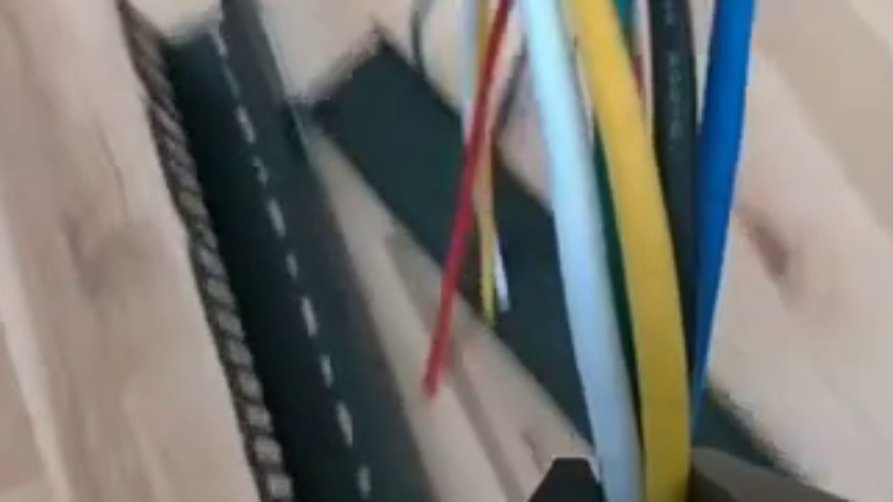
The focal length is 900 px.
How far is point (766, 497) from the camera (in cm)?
8.1
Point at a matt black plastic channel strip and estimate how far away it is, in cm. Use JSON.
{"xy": [317, 400], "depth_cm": 37.2}
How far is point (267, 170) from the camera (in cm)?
40.1
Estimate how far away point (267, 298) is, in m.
0.39
